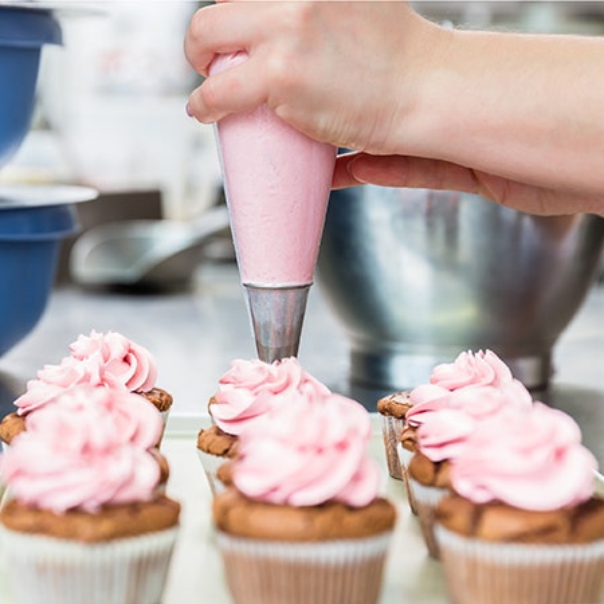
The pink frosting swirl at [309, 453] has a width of 0.05 m.
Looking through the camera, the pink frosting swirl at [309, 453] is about 0.69 m away.
